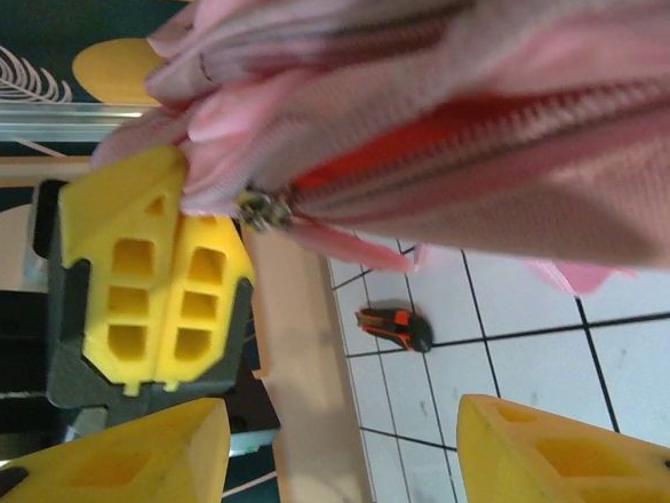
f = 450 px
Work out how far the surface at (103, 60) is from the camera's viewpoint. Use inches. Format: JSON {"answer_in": 22.3}
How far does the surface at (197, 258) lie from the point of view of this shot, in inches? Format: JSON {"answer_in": 5.0}
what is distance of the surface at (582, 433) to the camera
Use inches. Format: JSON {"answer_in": 2.8}
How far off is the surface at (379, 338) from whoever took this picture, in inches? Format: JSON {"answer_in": 21.8}
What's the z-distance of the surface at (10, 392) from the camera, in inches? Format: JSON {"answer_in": 5.0}
